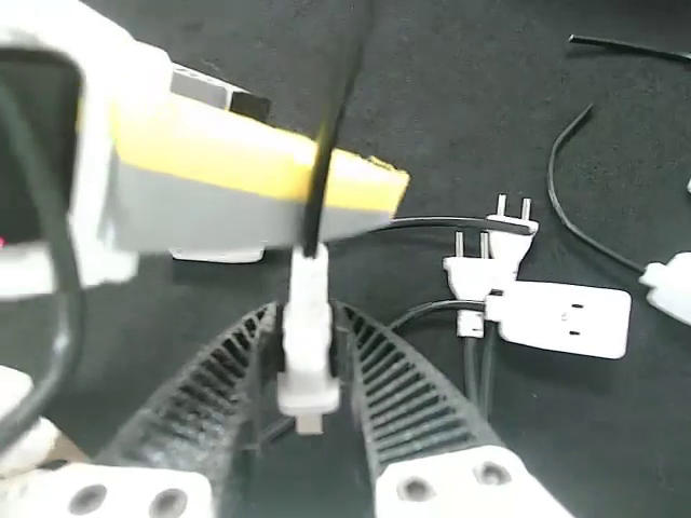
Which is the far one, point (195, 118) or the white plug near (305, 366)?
white plug near (305, 366)
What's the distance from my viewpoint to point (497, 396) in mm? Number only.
221
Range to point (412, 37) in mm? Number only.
319
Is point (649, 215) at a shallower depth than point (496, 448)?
No.
